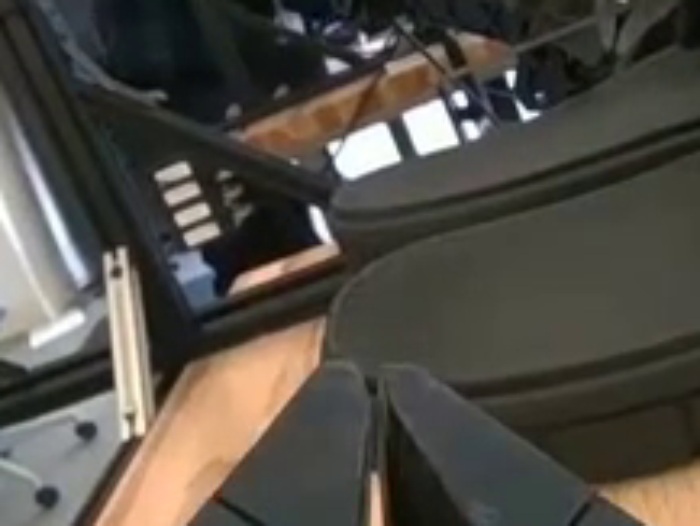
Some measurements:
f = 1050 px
Operator: Guess how far the surface at (x=117, y=201) is from the lens. Roughly is fine. Tell me briefly.
Robot: I'd estimate 78 cm.
Operator: What's the camera depth reading for the surface at (x=498, y=440)? Roughly is fine. Tell me briefly.
Robot: 9 cm from the camera.
Operator: From the viewpoint of this shot, is the surface at (x=620, y=101) under 100 cm away? (Y/N)
Robot: Y.
Operator: Is the surface at (x=17, y=498) more in the foreground than the surface at (x=488, y=479)? (Y/N)
Robot: N.
Operator: i need the depth for the surface at (x=295, y=482)
Roughly is fine. Tell me briefly.
Robot: Roughly 8 cm from the viewpoint.
Operator: Is the surface at (x=4, y=501) less than 500 cm away from where the picture was taken? (Y/N)
Robot: Y.
Operator: How far apart are the surface at (x=498, y=440) and the surface at (x=295, y=482) in real space, point to point? Roughly is fine. Tell me briefly.
Robot: They're about 2 cm apart.
